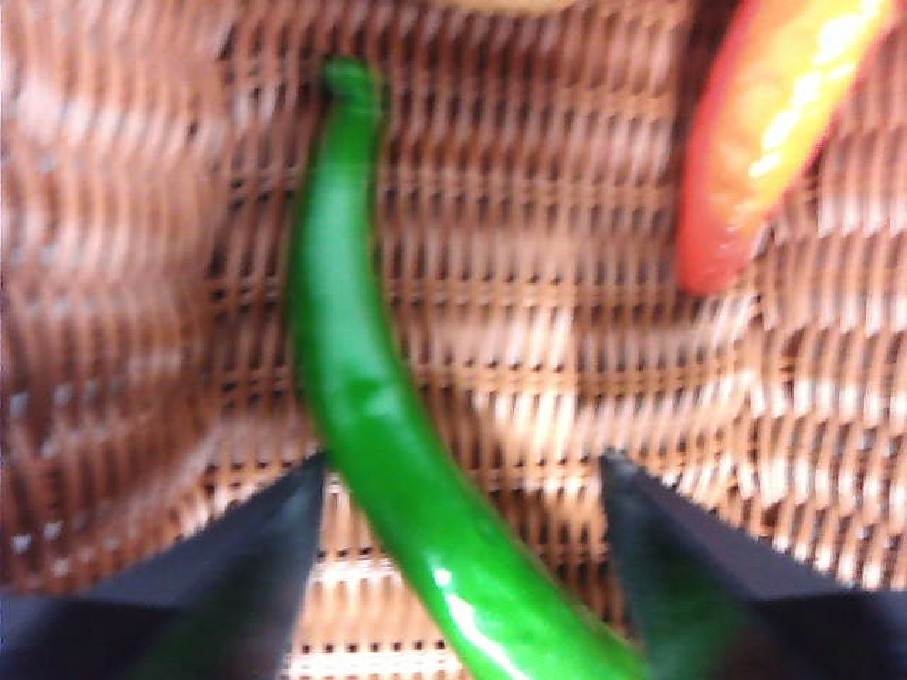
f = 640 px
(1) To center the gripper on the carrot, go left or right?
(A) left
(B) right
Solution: B
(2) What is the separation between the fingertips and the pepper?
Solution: 2.1 centimeters
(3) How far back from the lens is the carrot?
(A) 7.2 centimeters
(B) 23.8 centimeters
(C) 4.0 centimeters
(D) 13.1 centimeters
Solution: D
